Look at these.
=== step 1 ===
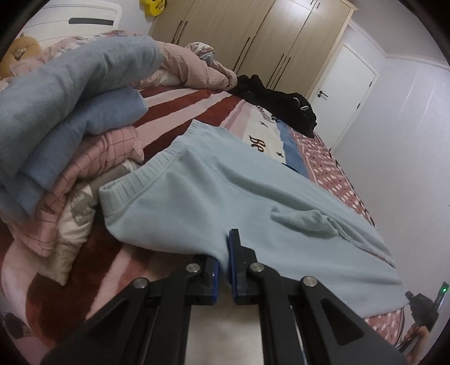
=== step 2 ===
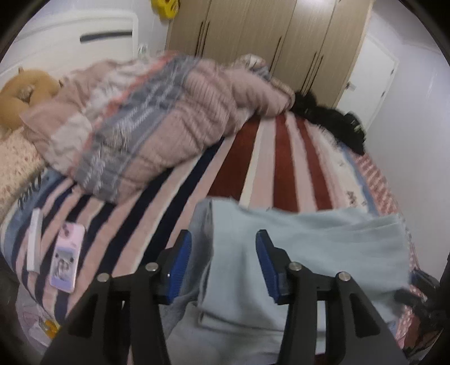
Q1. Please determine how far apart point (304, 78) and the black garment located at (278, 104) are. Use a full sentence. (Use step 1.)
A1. The black garment located at (278, 104) lies at a distance from point (304, 78) of about 119.1 centimeters.

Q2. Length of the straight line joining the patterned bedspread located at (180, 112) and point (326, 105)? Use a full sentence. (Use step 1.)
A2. Taking depth into account, the patterned bedspread located at (180, 112) and point (326, 105) are 263.1 centimeters apart.

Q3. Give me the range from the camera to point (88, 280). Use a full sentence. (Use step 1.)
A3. The estimated depth of point (88, 280) from the camera is 10.1 centimeters.

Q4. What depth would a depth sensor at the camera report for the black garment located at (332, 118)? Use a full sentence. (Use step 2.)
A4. The camera sees the black garment located at (332, 118) at a depth of 86.4 centimeters.

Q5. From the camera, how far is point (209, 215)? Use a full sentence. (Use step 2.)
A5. The picture puts point (209, 215) at a depth of 16.3 centimeters.

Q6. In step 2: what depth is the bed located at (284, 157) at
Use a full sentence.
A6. The estimated depth of the bed located at (284, 157) from the camera is 57.9 centimeters.

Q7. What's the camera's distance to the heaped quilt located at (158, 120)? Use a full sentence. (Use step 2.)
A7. The heaped quilt located at (158, 120) appears at a camera distance of 37.7 centimeters.

